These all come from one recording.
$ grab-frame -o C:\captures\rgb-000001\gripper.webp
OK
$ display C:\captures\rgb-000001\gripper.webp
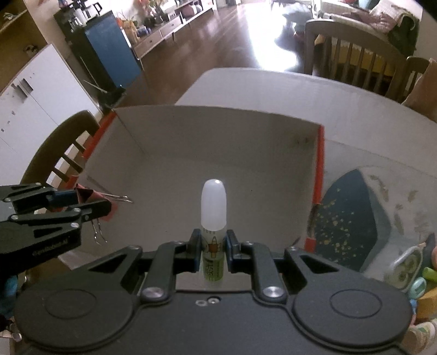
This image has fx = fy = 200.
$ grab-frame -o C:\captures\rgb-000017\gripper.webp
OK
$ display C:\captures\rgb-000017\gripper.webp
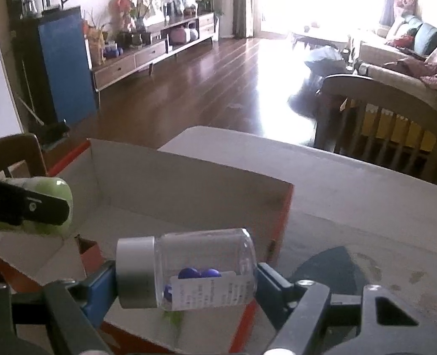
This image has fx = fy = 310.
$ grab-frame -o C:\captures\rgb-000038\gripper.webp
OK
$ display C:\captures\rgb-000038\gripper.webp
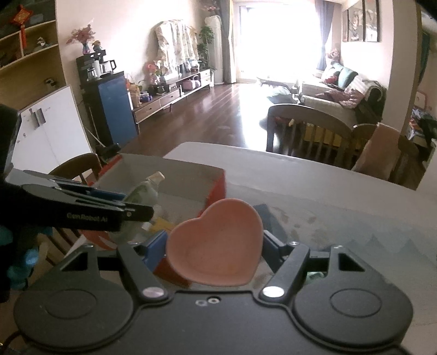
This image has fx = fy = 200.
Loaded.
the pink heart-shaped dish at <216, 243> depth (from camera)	0.13 metres
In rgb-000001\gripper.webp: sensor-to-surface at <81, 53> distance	1.36 metres
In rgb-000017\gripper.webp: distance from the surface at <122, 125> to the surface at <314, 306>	2.38 metres
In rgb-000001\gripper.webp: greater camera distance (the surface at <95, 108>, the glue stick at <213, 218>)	the surface at <95, 108>
